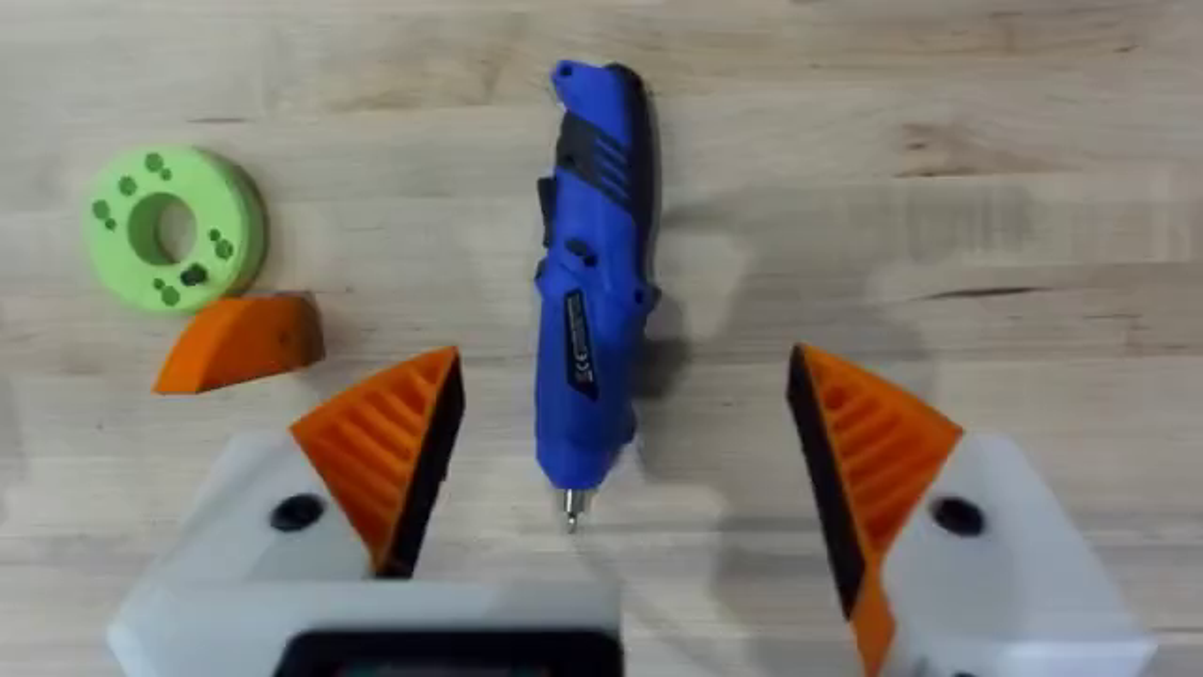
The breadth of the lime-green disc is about 4in.
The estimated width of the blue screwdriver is 2in.
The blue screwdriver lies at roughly 12in from the camera.
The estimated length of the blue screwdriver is 8in.
